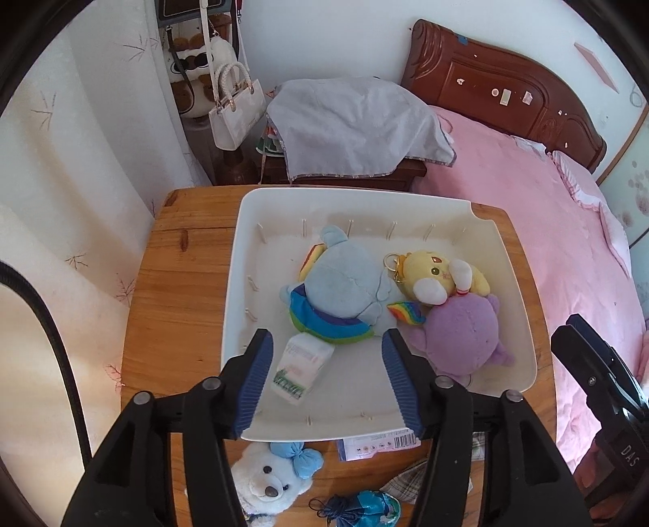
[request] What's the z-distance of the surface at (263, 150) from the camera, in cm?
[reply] Looks like 63.3 cm.
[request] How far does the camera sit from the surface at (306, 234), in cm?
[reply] Estimated at 32.1 cm.
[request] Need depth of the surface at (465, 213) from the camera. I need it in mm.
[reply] Its depth is about 296 mm.
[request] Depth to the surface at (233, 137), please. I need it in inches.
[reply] It's roughly 22.1 in from the lens.
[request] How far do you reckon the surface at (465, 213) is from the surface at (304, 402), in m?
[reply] Just about 0.312 m.
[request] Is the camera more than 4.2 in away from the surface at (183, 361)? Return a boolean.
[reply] True
